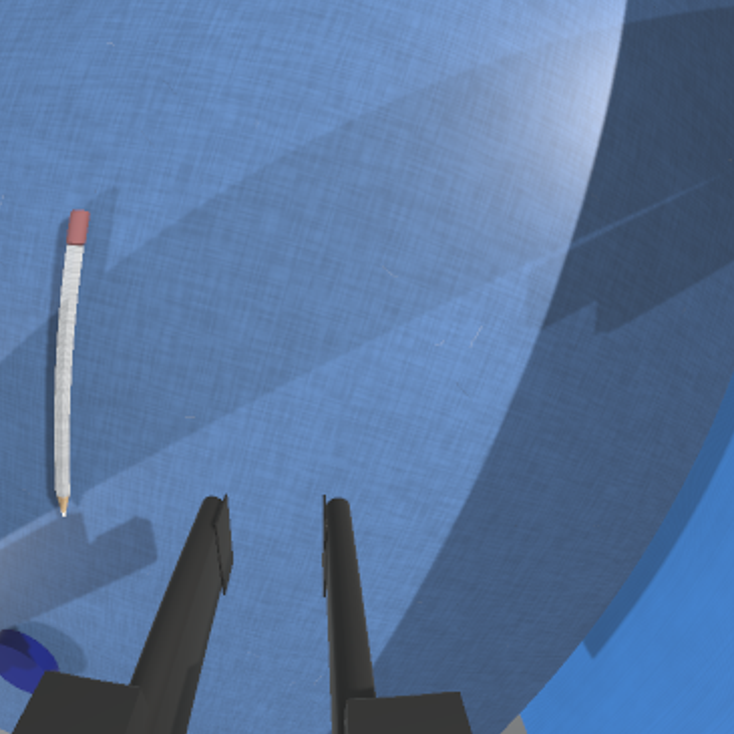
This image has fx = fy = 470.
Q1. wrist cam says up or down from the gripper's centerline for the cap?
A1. down

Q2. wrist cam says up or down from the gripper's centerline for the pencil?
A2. up

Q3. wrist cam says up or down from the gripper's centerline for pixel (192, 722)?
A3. down

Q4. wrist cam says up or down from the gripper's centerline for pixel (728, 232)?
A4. up

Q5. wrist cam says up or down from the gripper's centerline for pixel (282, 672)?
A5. down

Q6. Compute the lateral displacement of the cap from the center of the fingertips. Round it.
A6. 7in left

